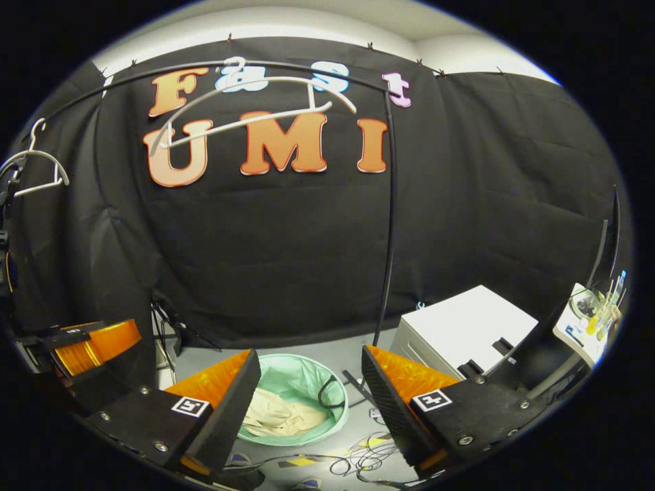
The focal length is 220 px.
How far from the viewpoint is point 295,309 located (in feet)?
3.998

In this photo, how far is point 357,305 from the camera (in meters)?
1.312

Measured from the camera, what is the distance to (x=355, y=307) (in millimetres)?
1315

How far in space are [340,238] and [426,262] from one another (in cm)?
64.9

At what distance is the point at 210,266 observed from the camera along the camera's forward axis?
0.991 m

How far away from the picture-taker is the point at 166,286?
0.954 m

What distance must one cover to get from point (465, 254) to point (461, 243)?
0.093 m

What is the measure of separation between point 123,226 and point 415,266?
5.433 ft

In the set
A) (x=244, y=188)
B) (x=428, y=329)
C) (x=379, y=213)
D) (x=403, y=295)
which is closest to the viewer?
(x=428, y=329)

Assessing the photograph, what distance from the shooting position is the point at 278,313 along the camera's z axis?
1.204 metres

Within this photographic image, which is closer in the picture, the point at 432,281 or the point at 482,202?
the point at 482,202

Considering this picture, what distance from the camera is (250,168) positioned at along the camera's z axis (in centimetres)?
84.8

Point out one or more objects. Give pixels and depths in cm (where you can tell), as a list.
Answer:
- bare white hanger [248,112]
- white box [466,327]: 61.4 cm
- cream clothes [275,417]
- round hamper [302,378]: 60.3 cm

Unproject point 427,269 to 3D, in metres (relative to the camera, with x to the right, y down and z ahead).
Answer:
(0.667, 0.176, 1.348)

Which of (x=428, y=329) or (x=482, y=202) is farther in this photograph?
(x=482, y=202)

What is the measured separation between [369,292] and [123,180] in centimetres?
151.4

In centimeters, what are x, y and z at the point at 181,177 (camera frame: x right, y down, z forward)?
(-63.1, -34.9, 77.2)

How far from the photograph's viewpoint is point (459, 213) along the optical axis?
1.203 m
